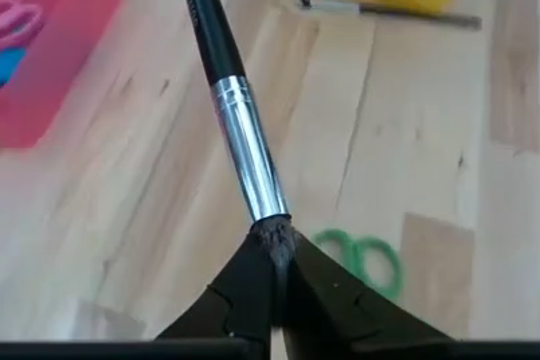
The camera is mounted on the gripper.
Is this statement true or false: the green scissors is not to the right of the silver ferrule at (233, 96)?
false
Would the green scissors need a longer hook than the silver ferrule to pull it in to the camera?
yes
Moving sideways, through which edge could the green scissors leave the frame after the shorter trip: right or left?
right
If the camera faces along -z, as in OpenGL, which would have the larger z coordinate, the green scissors or the silver ferrule?
the silver ferrule
Which of the green scissors or the silver ferrule has the larger y coordinate if y increases upward in the image?
the silver ferrule
